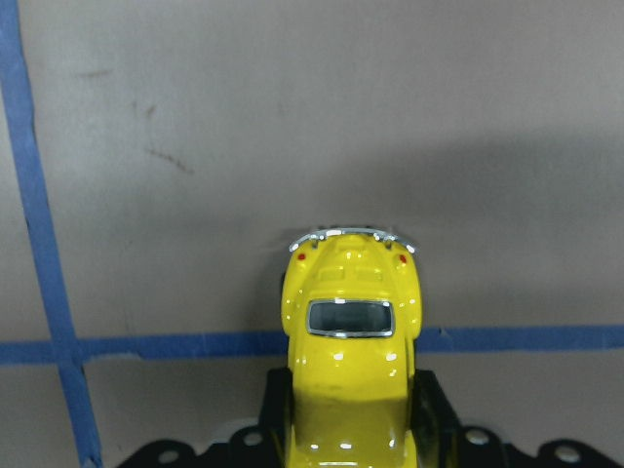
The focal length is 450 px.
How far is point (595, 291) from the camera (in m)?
0.154
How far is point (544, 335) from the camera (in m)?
0.159
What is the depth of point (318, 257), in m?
0.148
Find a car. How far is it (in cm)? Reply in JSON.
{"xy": [352, 309], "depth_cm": 13.6}
